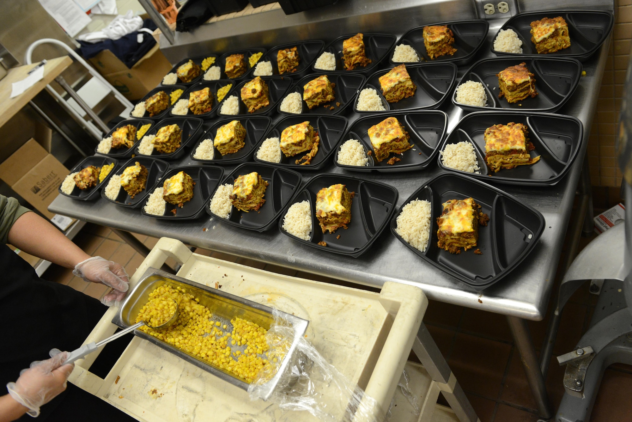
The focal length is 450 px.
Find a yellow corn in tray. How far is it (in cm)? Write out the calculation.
Pixel: (206, 333)
Edges: (147, 303), (267, 363)
Apparent size = sqrt((267 - 147)**2 + (363 - 303)**2) = 134 px
Real size ~ 35.9 cm
Distance = focal length * real size / apparent size = 450 * 35.9 / 134 = 120.6 cm
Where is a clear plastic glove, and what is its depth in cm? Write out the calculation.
Pixel: (41, 382)
Edges: (18, 402), (67, 355)
Apparent size = sqrt((67 - 18)**2 + (402 - 355)**2) = 68 px
Real size ~ 16.5 cm
Distance = focal length * real size / apparent size = 450 * 16.5 / 68 = 109.2 cm
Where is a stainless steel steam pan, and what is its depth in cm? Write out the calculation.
Pixel: (218, 309)
Edges: (127, 296), (295, 345)
Apparent size = sqrt((295 - 127)**2 + (345 - 296)**2) = 175 px
Real size ~ 47.4 cm
Distance = focal length * real size / apparent size = 450 * 47.4 / 175 = 121.9 cm
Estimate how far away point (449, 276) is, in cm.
110.9
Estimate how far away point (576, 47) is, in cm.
138.4
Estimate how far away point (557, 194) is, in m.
1.14
